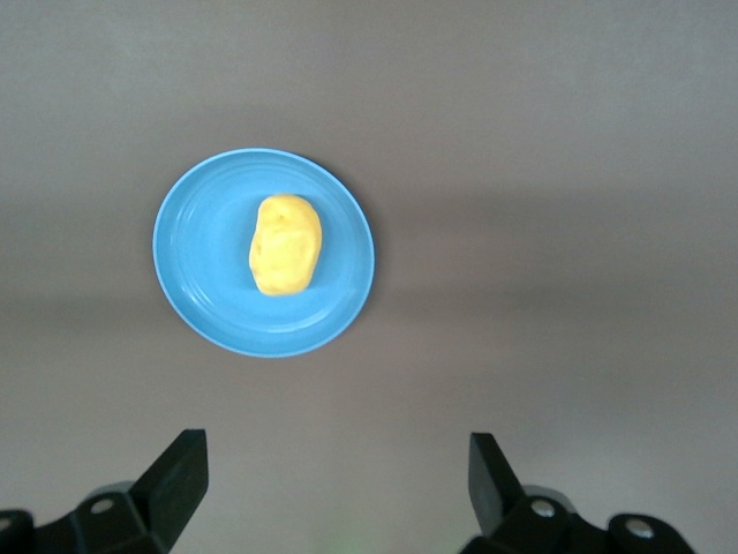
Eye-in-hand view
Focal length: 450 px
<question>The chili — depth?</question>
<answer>Can't see any chili.</answer>
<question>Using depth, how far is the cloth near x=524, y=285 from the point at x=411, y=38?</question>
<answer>Not in frame.</answer>
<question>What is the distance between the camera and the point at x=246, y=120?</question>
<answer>38.3 centimeters.</answer>
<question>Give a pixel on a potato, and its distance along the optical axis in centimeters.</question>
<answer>x=286, y=245, 37.0 centimeters</answer>
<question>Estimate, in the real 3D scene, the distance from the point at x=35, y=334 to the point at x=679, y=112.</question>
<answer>64.8 centimeters.</answer>
